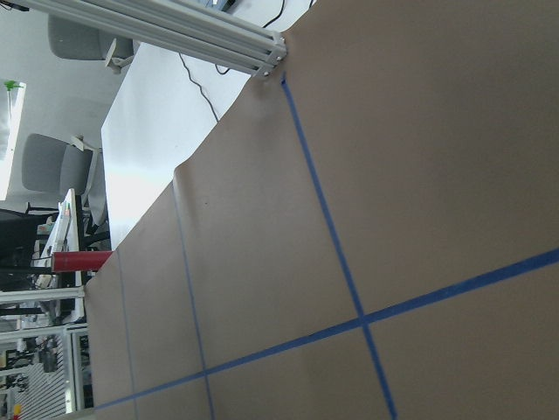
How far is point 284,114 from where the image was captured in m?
0.576

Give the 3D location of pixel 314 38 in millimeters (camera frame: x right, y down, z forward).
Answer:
(45, -224, 530)

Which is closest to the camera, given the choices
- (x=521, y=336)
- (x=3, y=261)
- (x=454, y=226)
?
(x=521, y=336)

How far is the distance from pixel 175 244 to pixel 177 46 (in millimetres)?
455

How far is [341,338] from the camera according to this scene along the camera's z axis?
1.560 feet

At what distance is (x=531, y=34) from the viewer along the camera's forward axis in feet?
1.073

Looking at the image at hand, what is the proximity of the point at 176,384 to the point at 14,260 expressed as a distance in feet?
5.610

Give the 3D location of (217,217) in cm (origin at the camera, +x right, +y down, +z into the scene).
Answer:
(-11.1, 1.5, 71.4)

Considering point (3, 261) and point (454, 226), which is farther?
point (3, 261)

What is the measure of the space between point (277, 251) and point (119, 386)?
0.803m

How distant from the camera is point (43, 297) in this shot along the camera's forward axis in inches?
52.08

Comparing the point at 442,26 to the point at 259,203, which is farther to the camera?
the point at 259,203

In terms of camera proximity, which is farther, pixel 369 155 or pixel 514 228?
pixel 369 155

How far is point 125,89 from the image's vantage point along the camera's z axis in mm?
1481

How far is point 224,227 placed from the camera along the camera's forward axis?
2.277 ft

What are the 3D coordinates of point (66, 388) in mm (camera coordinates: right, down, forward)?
(-943, 794, 1776)

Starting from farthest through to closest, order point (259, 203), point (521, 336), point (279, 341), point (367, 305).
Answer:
point (259, 203)
point (279, 341)
point (367, 305)
point (521, 336)

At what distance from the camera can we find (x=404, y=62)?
422 mm

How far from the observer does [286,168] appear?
56.7 centimetres

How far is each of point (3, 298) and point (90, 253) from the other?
0.283 m

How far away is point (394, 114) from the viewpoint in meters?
0.429

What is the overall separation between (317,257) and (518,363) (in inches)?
9.66

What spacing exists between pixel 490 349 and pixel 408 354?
8.4 cm
